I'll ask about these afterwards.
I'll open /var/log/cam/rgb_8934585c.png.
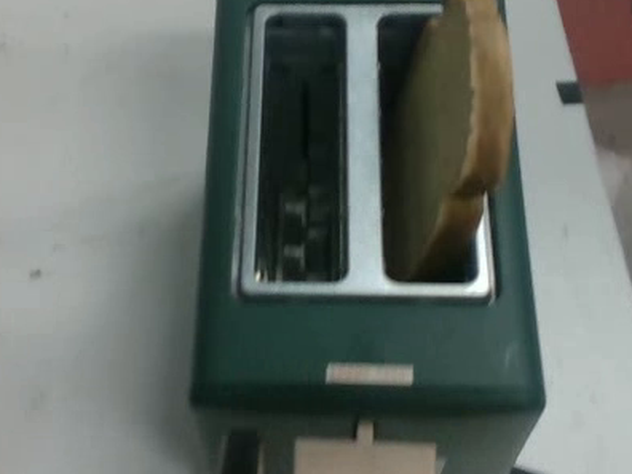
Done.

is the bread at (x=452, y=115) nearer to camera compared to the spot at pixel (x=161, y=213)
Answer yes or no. yes
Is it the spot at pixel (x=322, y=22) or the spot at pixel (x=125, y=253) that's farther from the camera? spot at pixel (x=125, y=253)
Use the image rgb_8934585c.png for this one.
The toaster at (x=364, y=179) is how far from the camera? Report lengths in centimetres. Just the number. 38.0
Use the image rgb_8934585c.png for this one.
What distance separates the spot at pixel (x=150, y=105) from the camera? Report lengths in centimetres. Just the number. 59.9
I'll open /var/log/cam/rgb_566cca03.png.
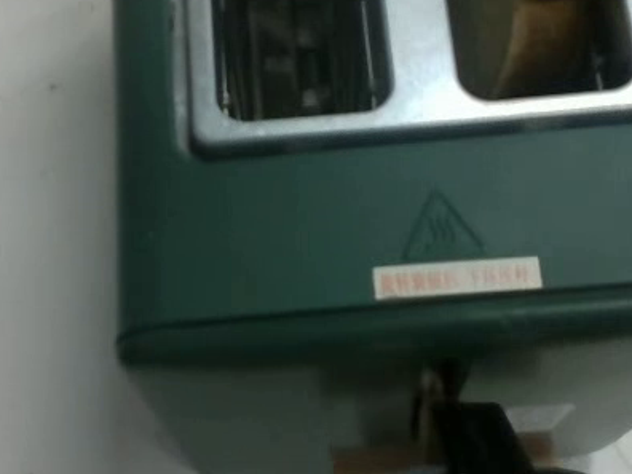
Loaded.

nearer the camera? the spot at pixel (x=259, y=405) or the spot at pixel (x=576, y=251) spot at pixel (x=576, y=251)
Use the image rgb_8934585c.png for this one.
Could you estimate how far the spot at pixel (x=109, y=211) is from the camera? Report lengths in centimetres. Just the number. 56.1
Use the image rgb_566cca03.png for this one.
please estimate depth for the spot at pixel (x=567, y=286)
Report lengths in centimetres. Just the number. 17.6
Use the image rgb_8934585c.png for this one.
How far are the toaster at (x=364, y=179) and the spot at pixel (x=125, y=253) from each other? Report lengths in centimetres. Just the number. 21.2
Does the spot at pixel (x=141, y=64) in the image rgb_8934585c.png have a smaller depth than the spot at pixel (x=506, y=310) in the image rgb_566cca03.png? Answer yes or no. no
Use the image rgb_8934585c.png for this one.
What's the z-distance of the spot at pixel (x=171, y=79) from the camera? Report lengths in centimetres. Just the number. 61.0
